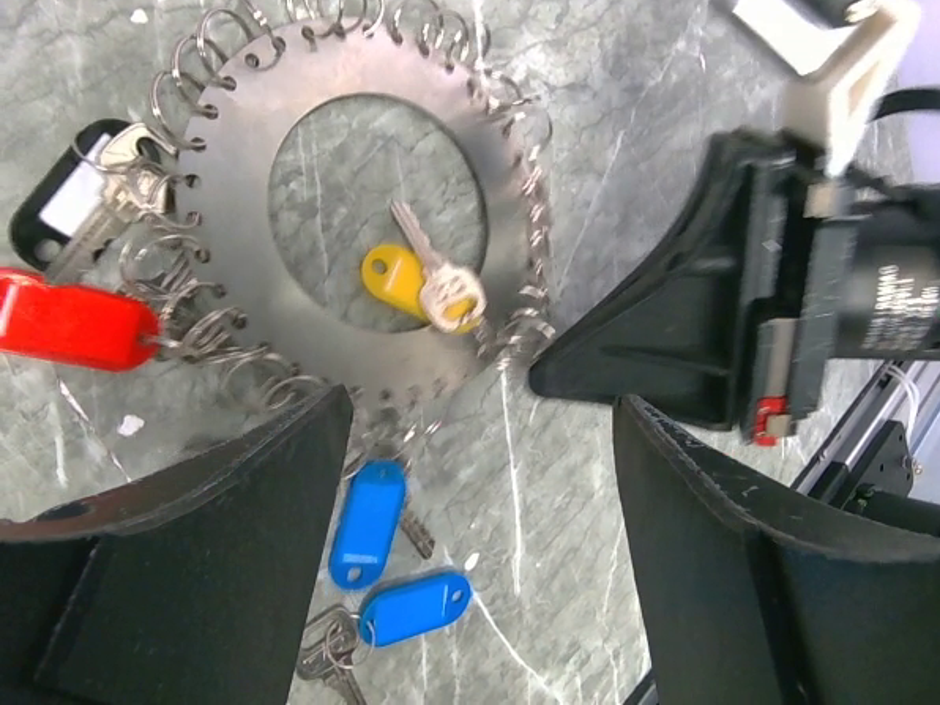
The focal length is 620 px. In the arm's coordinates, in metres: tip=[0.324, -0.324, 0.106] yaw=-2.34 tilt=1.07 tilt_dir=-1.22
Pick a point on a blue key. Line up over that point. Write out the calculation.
Blue key: pixel (376, 496)
Spot straight below the gripper: (331, 384)
Offset right in the picture ≈ 0.016 m
Offset up in the picture ≈ -0.041 m
Picture right, in the arm's axes = (cos(yaw), sin(yaw)) = (cos(-2.34), sin(-2.34)) = (-0.696, -0.718)
Picture up, in the arm's axes = (-sin(yaw), cos(yaw)) = (0.718, -0.696)
Move = offset right × picture right + offset up × picture up = 0.016 × (-0.696, -0.718) + (-0.041) × (0.718, -0.696) = (-0.041, 0.017) m
New position = tip + move = (0.324, -0.324) + (-0.041, 0.017) = (0.283, -0.307) m
Length of the move = √((-0.041)² + 0.017²) = 0.044 m
Lined up before the move (within 0.02 m)? 0.044 ≥ 0.02, so no
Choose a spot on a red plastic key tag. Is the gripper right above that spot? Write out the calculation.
Red plastic key tag: pixel (74, 325)
Spot straight below the gripper: (331, 384)
Offset right in the picture ≈ -0.077 m
Offset up in the picture ≈ 0.018 m
Picture right, in the arm's axes = (cos(yaw), sin(yaw)) = (cos(-2.34), sin(-2.34)) = (-0.696, -0.718)
Picture up, in the arm's axes = (-sin(yaw), cos(yaw)) = (0.718, -0.696)
Move = offset right × picture right + offset up × picture up = -0.077 × (-0.696, -0.718) + 0.018 × (0.718, -0.696) = (0.067, 0.043) m
New position = tip + move = (0.324, -0.324) + (0.067, 0.043) = (0.391, -0.281) m
Length of the move = √(0.067² + 0.043²) = 0.080 m
Lined up (within 0.02 m)? 0.080 ≥ 0.02, so no
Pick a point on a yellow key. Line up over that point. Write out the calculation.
Yellow key: pixel (390, 267)
Spot straight below the gripper: (331, 384)
Offset right in the picture ≈ 0.018 m
Offset up in the picture ≈ 0.043 m
Picture right, in the arm's axes = (cos(yaw), sin(yaw)) = (cos(-2.34), sin(-2.34)) = (-0.696, -0.718)
Picture up, in the arm's axes = (-sin(yaw), cos(yaw)) = (0.718, -0.696)
Move = offset right × picture right + offset up × picture up = 0.018 × (-0.696, -0.718) + 0.043 × (0.718, -0.696) = (0.018, -0.043) m
New position = tip + move = (0.324, -0.324) + (0.018, -0.043) = (0.342, -0.367) m
Length of the move = √(0.018² + (-0.043)²) = 0.047 m
Lined up before the move (within 0.02 m)? 0.047 ≥ 0.02, so no
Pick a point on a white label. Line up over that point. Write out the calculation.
White label: pixel (79, 196)
Spot straight below the gripper: (331, 384)
Offset right in the picture ≈ -0.077 m
Offset up in the picture ≈ 0.055 m
Picture right, in the arm's axes = (cos(yaw), sin(yaw)) = (cos(-2.34), sin(-2.34)) = (-0.696, -0.718)
Picture up, in the arm's axes = (-sin(yaw), cos(yaw)) = (0.718, -0.696)
Move = offset right × picture right + offset up × picture up = -0.077 × (-0.696, -0.718) + 0.055 × (0.718, -0.696) = (0.093, 0.017) m
New position = tip + move = (0.324, -0.324) + (0.093, 0.017) = (0.417, -0.307) m
Length of the move = √(0.093² + 0.017²) = 0.095 m
Lined up before the move (within 0.02 m)? 0.095 ≥ 0.02, so no
